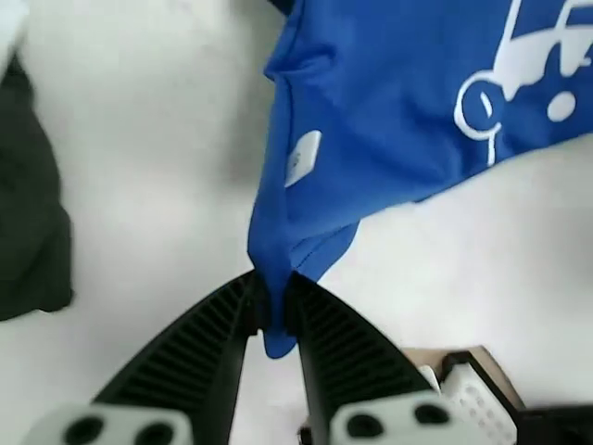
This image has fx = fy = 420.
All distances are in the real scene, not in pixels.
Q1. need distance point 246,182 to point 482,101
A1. 130 millimetres.

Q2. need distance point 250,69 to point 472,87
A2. 113 millimetres.

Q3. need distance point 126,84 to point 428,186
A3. 168 millimetres.

